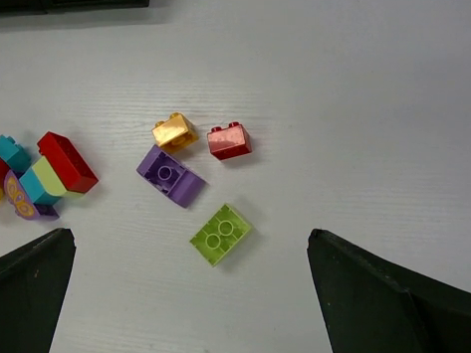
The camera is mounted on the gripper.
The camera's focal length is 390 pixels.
> Is the lime green brick near (224, 231) more than 1 cm wide from edge to edge?
Yes.
> Is the purple brick near (170, 178) narrow enough relative to a 2 cm gripper opening?
No.
> In the image, going from the lime green brick near (224, 231) to the purple brick near (170, 178), is the direction up or down?
Up.
